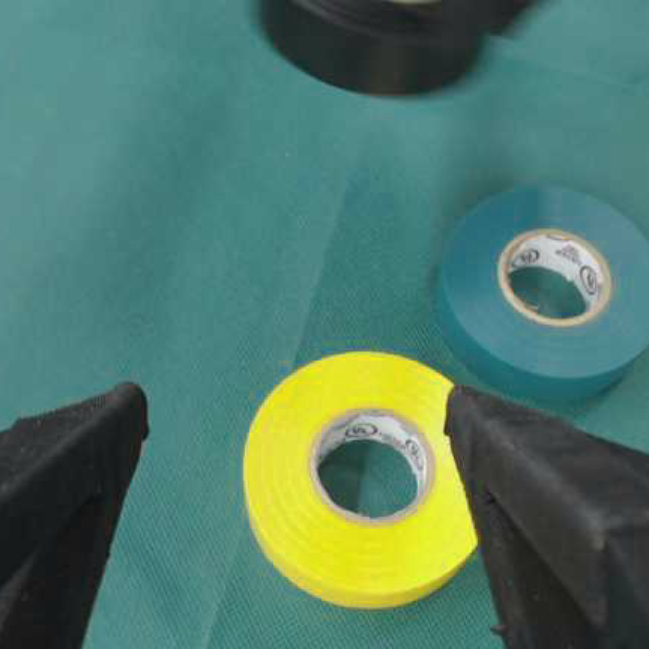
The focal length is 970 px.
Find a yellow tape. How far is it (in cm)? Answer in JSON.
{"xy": [356, 562], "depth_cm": 26.9}
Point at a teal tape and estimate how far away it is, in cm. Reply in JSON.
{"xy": [564, 232], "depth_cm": 32.7}
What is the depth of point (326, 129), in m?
0.366
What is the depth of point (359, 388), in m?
0.294
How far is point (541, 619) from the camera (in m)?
0.121
